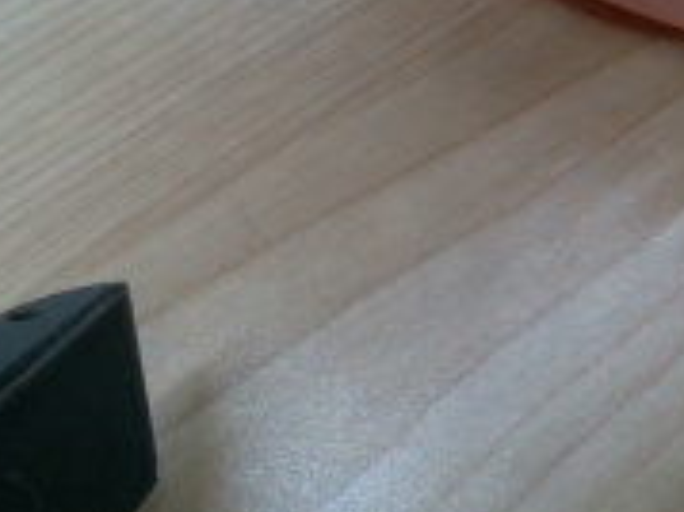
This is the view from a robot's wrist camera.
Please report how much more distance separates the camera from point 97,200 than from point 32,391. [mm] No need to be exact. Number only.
53
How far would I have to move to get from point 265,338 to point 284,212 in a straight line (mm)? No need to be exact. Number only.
19
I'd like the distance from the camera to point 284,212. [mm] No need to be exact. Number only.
119
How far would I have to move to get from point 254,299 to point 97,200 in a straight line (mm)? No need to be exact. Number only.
28
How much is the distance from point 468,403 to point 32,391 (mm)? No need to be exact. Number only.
51
